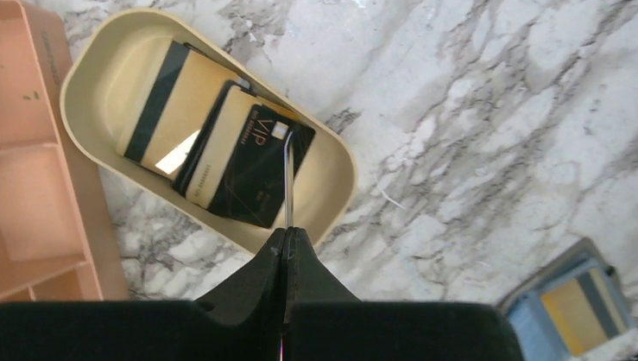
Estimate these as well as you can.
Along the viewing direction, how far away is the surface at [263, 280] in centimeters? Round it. roughly 9 cm
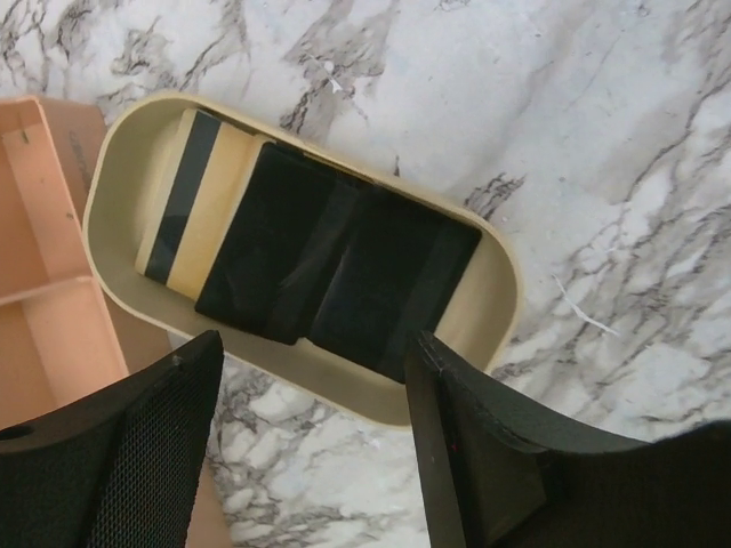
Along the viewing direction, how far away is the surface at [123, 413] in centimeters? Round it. roughly 8 cm
